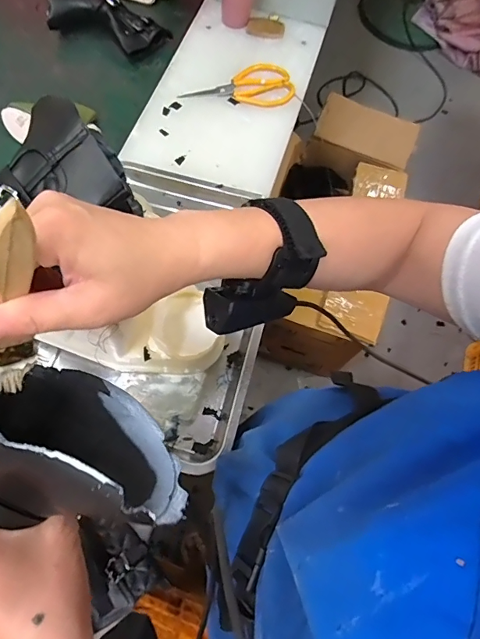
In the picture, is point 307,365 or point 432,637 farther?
point 307,365

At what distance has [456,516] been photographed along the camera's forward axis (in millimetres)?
159

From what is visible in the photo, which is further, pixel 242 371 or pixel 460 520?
pixel 242 371

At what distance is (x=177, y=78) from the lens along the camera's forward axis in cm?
72.3

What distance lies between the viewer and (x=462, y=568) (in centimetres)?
15.0

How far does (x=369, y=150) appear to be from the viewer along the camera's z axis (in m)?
1.338

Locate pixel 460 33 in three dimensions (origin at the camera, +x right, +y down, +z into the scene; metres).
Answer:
(1.098, -1.434, 2.152)

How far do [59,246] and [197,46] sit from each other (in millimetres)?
727

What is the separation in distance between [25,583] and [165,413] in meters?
0.311

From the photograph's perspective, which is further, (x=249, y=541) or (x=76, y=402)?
(x=249, y=541)

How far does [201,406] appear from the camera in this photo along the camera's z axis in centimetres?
53.2

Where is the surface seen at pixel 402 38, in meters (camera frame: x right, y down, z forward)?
(0.805, -1.400, 2.134)

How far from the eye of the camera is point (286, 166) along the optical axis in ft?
4.489

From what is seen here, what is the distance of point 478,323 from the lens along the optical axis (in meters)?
0.278

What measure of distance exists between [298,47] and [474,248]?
27.56 inches

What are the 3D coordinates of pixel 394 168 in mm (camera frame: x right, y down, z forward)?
(481, -475, 1357)

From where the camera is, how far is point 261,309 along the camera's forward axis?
316mm

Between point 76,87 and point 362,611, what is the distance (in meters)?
0.885

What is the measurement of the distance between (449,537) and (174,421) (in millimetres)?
399

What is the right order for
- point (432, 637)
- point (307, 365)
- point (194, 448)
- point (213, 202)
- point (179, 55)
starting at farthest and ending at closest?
1. point (307, 365)
2. point (179, 55)
3. point (213, 202)
4. point (194, 448)
5. point (432, 637)

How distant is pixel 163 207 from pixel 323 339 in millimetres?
629

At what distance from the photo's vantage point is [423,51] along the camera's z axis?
2159 mm

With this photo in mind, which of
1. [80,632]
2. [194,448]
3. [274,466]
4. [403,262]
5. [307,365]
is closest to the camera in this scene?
[80,632]
